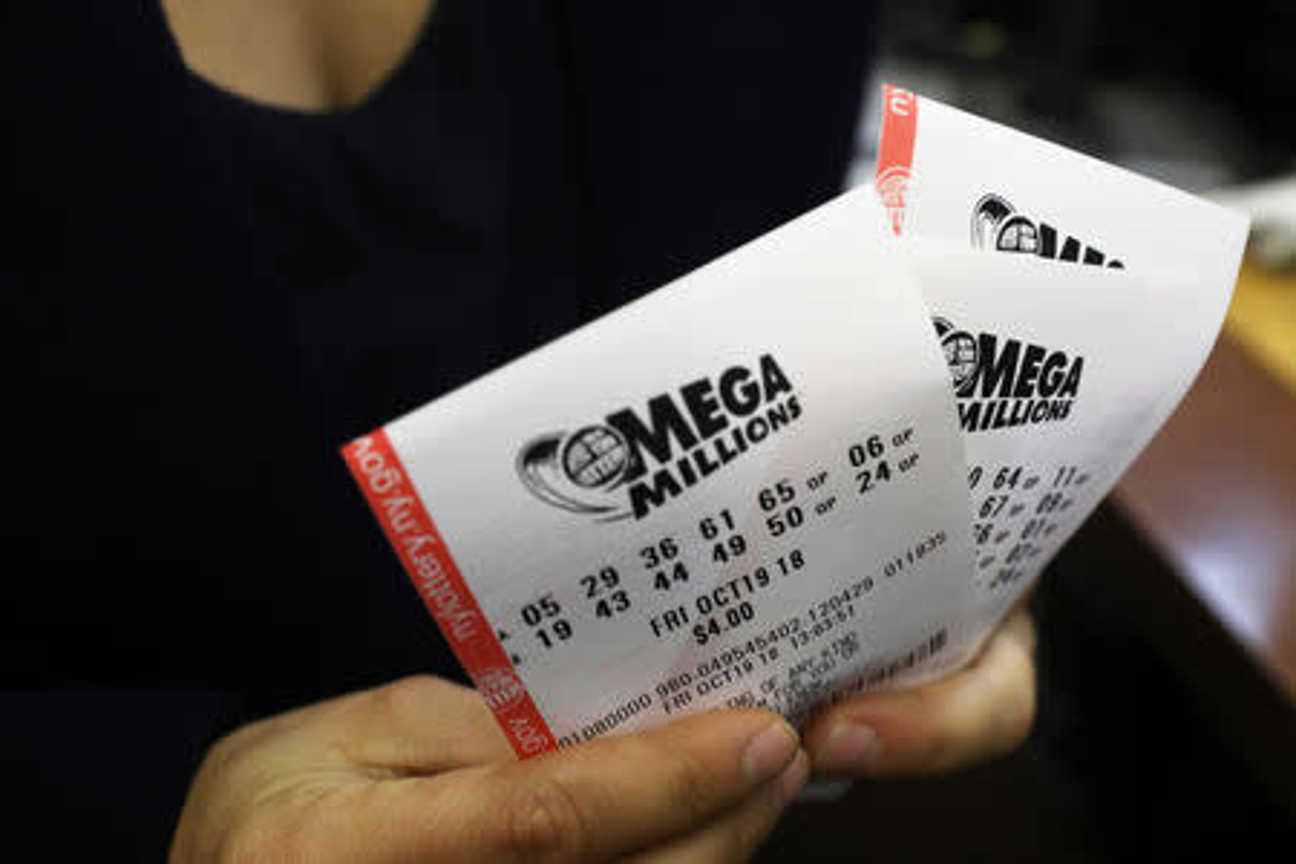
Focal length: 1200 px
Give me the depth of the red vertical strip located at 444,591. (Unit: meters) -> Roughly 0.16 meters.
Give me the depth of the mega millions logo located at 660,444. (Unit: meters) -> Roughly 0.17 meters.
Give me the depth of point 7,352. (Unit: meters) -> Roughly 0.23 meters.
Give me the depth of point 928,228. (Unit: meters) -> Roughly 0.18 meters.
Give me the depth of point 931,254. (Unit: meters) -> Roughly 0.17 meters.
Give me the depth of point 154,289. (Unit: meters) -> Roughly 0.24 meters.
